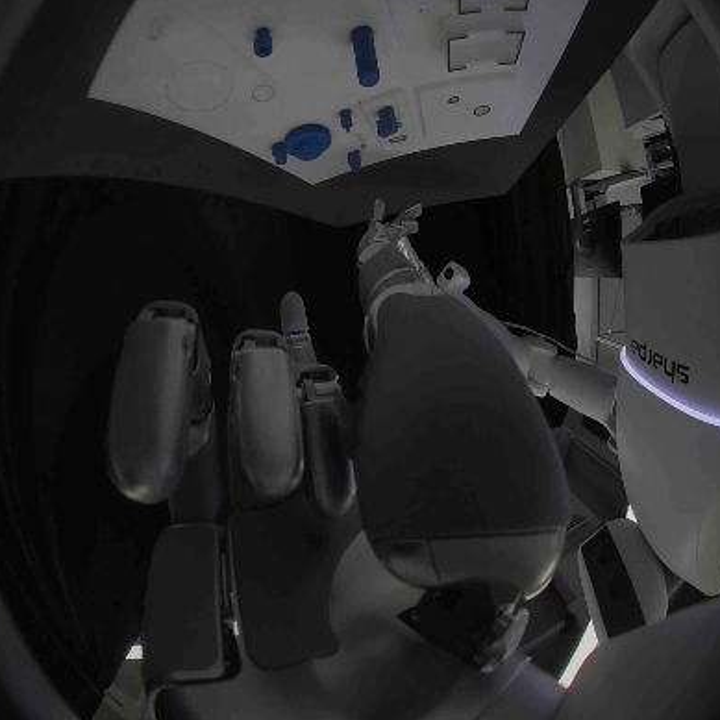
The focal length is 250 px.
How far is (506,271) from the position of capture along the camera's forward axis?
1.223 metres

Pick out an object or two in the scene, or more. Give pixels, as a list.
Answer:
- board (213,24)

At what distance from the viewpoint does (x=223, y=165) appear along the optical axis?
11.10 inches

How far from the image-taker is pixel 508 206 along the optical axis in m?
1.156

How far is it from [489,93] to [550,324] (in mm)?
1369

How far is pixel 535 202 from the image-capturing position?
3.657ft

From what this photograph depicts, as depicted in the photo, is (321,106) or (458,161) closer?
(321,106)

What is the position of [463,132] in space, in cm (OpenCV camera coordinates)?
(15.7, -26.8, 28.7)

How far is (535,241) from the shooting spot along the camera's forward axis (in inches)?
45.41

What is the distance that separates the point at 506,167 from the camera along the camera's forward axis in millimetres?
422

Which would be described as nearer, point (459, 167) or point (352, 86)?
point (352, 86)

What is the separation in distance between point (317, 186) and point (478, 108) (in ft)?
1.084

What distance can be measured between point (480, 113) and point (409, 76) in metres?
0.119

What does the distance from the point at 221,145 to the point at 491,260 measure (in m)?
1.364

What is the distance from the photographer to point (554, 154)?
3.162 feet

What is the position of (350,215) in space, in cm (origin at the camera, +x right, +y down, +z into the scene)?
(-2.7, -35.4, 70.7)

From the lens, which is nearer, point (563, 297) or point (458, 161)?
point (458, 161)

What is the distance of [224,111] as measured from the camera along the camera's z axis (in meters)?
0.180
